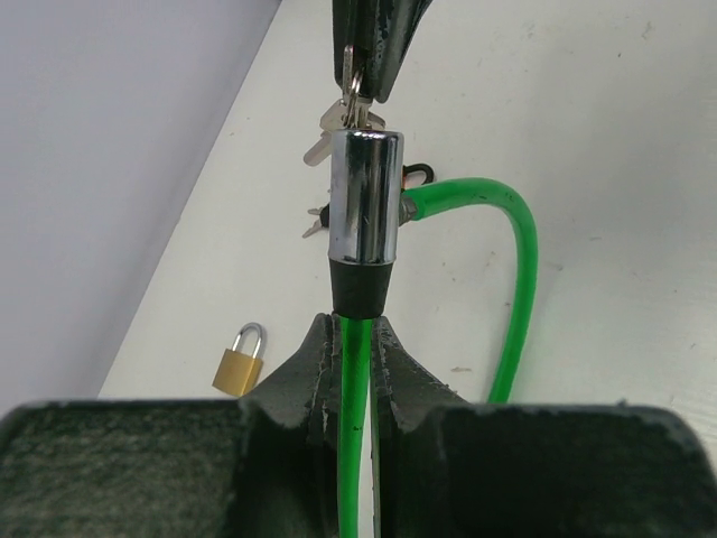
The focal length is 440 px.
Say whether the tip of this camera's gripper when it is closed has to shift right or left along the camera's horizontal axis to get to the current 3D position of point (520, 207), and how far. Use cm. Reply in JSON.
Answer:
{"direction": "right", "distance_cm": 7.5}

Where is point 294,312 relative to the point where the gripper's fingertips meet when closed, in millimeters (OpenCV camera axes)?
(-63, 20, 278)

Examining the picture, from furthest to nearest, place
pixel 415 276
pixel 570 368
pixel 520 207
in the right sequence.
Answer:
pixel 415 276
pixel 570 368
pixel 520 207

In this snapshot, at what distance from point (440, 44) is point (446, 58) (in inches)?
0.99

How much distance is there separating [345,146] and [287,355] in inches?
12.22

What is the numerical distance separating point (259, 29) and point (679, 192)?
67.4cm

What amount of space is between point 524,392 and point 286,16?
652mm

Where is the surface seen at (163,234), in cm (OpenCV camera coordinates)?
(-28.7, -5.6, 64.0)

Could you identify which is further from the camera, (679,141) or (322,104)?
(322,104)

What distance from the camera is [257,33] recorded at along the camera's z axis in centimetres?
71.6

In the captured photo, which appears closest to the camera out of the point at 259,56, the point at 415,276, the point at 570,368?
the point at 570,368

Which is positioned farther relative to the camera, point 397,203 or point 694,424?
point 694,424

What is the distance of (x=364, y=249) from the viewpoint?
0.437ft

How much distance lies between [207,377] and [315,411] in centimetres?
42.7

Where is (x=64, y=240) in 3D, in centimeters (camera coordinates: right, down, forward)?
(-37.0, -4.1, 54.6)

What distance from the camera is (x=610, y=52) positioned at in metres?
0.34

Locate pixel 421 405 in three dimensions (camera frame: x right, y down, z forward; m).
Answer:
(0.011, 0.023, 0.076)

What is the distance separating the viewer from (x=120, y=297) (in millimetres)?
606

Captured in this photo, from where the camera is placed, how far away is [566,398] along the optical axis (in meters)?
0.27

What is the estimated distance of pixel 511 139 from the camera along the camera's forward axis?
36.0cm

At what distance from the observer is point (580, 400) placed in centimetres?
26.4

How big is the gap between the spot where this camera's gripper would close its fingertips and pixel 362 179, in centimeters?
5.0

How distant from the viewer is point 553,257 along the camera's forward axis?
305 mm

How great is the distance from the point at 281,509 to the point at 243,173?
559 mm

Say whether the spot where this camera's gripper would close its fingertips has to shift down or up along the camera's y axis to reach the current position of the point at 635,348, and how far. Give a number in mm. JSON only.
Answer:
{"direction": "down", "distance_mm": 26}

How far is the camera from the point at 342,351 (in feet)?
0.43

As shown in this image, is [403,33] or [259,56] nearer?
[403,33]
